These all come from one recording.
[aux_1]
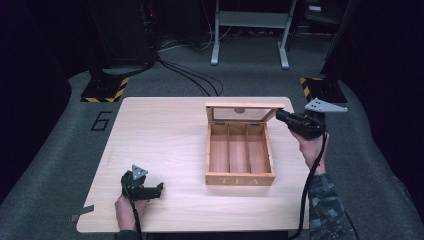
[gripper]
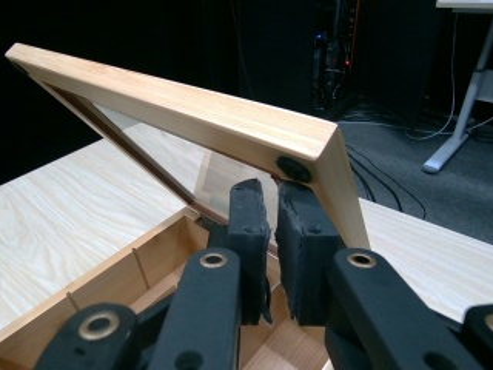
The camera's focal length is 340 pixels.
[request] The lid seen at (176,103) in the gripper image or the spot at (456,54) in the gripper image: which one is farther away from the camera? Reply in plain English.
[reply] The spot at (456,54) in the gripper image sits farther back.
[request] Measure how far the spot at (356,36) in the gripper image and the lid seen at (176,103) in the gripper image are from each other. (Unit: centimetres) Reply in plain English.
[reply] About 231cm.
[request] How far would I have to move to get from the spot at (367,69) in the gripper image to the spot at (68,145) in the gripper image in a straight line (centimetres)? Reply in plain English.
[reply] Just about 185cm.
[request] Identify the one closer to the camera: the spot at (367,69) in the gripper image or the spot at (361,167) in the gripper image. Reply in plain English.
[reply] The spot at (361,167) in the gripper image is closer to the camera.
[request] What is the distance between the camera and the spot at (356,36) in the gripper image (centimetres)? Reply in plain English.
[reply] Approximately 212cm.
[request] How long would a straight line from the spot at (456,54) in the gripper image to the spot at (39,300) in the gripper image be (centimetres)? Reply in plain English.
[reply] Somewhere around 231cm.
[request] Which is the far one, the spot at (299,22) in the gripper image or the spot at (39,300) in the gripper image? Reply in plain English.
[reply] I'd go with the spot at (299,22) in the gripper image.
